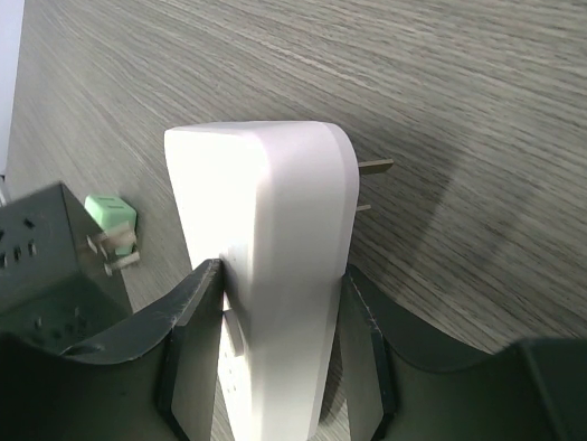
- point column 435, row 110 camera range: 0.146 m
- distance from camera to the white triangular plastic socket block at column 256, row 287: 0.119 m
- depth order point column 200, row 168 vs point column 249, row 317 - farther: point column 200, row 168
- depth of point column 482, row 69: 0.135 m
